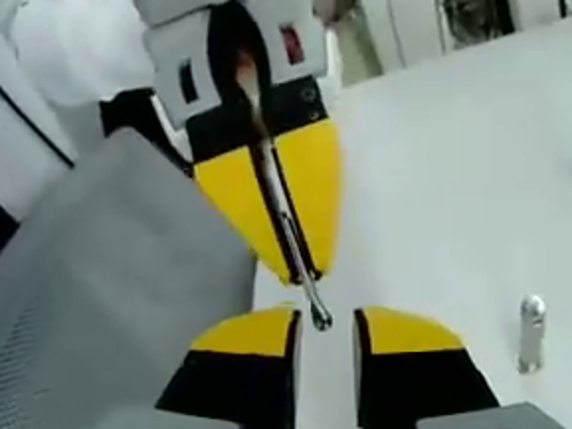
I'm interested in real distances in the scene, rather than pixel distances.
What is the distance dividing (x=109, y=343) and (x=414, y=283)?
0.220 m

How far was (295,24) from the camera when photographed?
0.158 metres

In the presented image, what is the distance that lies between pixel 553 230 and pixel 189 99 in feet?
0.893

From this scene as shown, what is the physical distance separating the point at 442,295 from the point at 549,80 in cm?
32.1

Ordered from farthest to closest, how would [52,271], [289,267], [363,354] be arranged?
[52,271], [289,267], [363,354]

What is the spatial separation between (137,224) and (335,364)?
7.33 inches

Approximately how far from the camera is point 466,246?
0.303m

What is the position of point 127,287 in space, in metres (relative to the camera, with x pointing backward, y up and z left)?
(-0.298, -0.059, 0.117)

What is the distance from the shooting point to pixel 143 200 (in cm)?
34.2

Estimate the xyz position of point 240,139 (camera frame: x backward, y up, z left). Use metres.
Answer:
(-0.144, 0.026, 0.016)

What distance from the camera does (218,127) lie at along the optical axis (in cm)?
14.9

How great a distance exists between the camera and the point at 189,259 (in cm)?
35.0

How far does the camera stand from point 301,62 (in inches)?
5.91

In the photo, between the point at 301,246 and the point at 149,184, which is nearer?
the point at 301,246

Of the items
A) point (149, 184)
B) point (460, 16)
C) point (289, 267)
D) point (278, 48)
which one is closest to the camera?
point (289, 267)

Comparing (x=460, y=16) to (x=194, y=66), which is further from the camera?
(x=460, y=16)

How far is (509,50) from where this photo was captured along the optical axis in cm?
49.9

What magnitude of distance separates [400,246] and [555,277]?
0.419ft

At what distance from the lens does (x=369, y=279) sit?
320 mm

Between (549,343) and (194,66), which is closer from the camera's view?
(194,66)

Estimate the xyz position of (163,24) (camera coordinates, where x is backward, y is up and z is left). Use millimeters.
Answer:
(-174, 85, 58)

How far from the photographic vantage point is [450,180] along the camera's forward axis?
0.364m

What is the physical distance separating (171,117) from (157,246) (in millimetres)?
196
